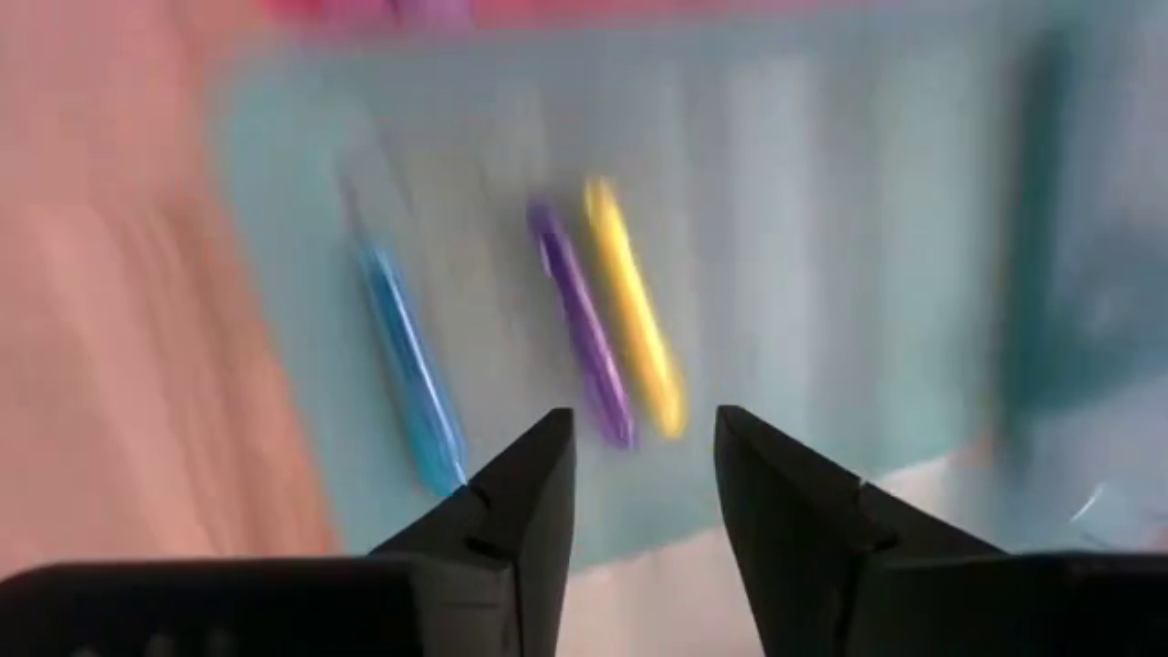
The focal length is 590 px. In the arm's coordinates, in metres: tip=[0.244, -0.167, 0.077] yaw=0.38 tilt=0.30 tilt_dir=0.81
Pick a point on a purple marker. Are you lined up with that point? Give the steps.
Purple marker: at (561, 263)
Going straight down, the gripper lands at: (554, 324)
Offset right in the image ≈ 0.001 m
Offset up in the image ≈ 0.020 m
Image right, in the arm's axes = (cos(yaw), sin(yaw)) = (cos(0.38), sin(0.38)) = (0.929, 0.371)
Image up, in the arm's axes = (-sin(yaw), cos(yaw)) = (-0.371, 0.929)
Move = offset right × image right + offset up × image up = 0.001 × (0.929, 0.371) + 0.020 × (-0.371, 0.929) = (-0.006, 0.019) m
New position = tip + move = (0.244, -0.167) + (-0.006, 0.019) = (0.238, -0.148) m
Distance to move = √((-0.006)² + 0.019²) = 0.01992 m
Lined up (within 0.02 m)? 0.01992 < 0.02, so yes
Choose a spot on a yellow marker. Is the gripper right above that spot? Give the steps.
Yellow marker: at (654, 365)
Going straight down, the gripper lands at: (554, 324)
Offset right in the image ≈ 0.032 m
Offset up in the image ≈ -0.015 m
Image right, in the arm's axes = (cos(yaw), sin(yaw)) = (cos(0.38), sin(0.38)) = (0.929, 0.371)
Image up, in the arm's axes = (-sin(yaw), cos(yaw)) = (-0.371, 0.929)
Move = offset right × image right + offset up × image up = 0.032 × (0.929, 0.371) + (-0.015) × (-0.371, 0.929) = (0.035, -0.002) m
New position = tip + move = (0.244, -0.167) + (0.035, -0.002) = (0.279, -0.169) m
Distance to move = √(0.035² + (-0.002)²) = 0.035 m
Lined up (within 0.02 m)? 0.035 ≥ 0.02, so no
